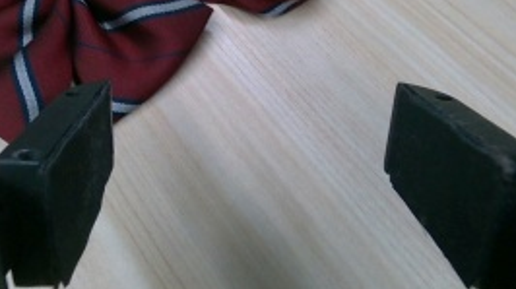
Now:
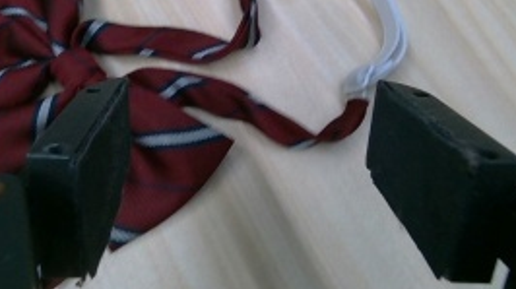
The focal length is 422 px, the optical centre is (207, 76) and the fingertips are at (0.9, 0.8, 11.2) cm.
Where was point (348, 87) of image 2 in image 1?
out of view
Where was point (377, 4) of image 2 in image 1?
out of view
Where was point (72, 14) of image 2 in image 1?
out of view
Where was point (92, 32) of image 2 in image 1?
out of view
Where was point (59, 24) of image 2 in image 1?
out of view
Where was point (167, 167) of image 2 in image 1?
[154, 36]
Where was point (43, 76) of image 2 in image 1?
out of view
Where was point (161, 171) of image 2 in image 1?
[148, 43]
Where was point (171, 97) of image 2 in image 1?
out of view
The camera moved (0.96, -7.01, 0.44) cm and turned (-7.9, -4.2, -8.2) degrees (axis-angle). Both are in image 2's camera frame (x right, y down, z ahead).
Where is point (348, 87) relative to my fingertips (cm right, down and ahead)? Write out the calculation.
In image 1: out of view, so can't triangulate
Depth ≈ 16.8 cm
Right of the camera = (x − centre x) × depth ÷ focal length = (348 − 207) × 16.8 ÷ 422 = 5.6 cm
Down from the camera = (y − centre y) × depth ÷ focal length = (87 − 76) × 16.8 ÷ 422 = 0.4 cm
Offset = (right, down, depth) − fingertips = (5.6, 0.4, 16.8) − (0.9, 0.8, 11.2) = (4.7, -0.4, 5.6) cm
Between the fingers? no
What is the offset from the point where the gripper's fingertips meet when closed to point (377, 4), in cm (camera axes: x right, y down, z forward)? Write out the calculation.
In image 1: out of view, so can't triangulate
Depth ≈ 17.9 cm
Right of the camera = (x − centre x) × depth ÷ focal length = (377 − 207) × 17.9 ÷ 422 = 7.2 cm
Down from the camera = (y − centre y) × depth ÷ focal length = (4 − 76) × 17.9 ÷ 422 = -3.1 cm
Offset = (right, down, depth) − fingertips = (7.2, -3.1, 17.9) − (0.9, 0.8, 11.2) = (6.3, -3.9, 6.7) cm
Between the fingers? no
